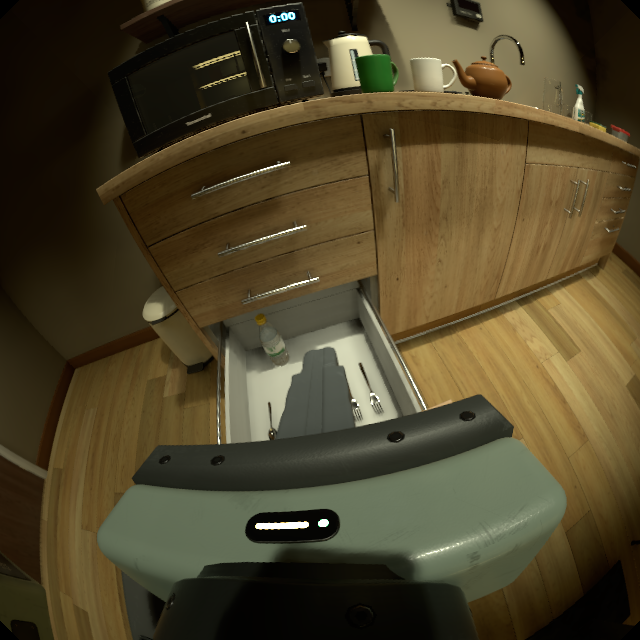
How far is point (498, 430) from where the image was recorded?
5.1 centimetres

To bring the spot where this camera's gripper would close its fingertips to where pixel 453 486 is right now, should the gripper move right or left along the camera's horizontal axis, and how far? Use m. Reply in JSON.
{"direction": "right", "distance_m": 0.024}

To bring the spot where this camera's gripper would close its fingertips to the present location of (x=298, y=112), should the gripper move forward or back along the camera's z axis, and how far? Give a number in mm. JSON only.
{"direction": "forward", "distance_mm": 186}

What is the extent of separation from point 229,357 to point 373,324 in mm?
445

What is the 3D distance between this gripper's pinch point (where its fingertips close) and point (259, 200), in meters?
0.453

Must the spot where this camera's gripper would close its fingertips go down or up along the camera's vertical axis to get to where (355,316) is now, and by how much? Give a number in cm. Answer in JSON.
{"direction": "up", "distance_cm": 4.4}

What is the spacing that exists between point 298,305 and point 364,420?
418 mm

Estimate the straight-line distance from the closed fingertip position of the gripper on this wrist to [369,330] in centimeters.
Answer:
68.7

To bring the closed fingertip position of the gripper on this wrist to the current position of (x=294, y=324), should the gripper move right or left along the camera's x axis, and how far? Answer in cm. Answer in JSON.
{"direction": "left", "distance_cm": 9.1}

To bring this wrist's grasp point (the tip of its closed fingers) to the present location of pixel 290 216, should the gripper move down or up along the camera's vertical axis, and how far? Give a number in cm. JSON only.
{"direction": "up", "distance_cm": 26.0}

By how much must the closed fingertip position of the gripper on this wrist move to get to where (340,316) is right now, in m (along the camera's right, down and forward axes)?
(0.071, -0.043, 0.761)

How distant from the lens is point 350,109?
1.244 ft

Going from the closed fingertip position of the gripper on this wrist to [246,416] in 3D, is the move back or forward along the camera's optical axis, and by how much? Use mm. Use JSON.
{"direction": "forward", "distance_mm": 564}

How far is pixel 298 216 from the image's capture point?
558 mm

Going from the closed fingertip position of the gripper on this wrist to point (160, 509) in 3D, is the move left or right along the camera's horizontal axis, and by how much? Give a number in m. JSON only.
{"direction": "left", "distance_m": 0.041}

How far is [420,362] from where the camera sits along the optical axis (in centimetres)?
99.4

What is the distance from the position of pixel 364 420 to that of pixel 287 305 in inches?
16.97

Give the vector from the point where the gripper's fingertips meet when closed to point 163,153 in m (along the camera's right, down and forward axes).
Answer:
(-0.288, -0.335, 0.174)

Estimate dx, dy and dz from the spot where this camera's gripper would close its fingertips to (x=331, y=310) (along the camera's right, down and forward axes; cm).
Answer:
(3.8, -6.4, 73.1)

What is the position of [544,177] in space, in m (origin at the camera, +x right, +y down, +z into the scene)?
(0.750, -0.476, 0.565)
